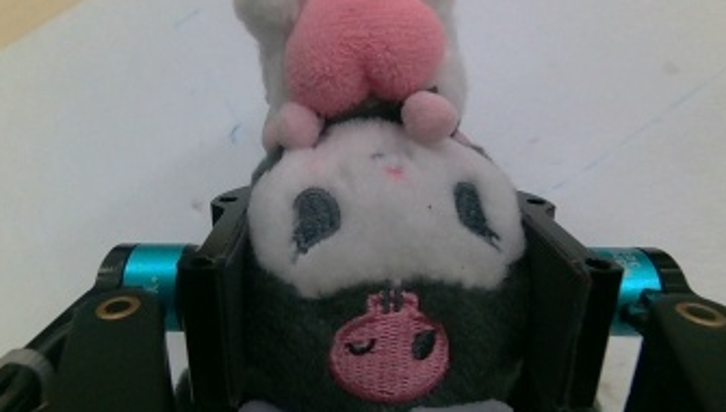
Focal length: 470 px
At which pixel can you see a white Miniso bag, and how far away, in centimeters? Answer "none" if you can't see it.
none
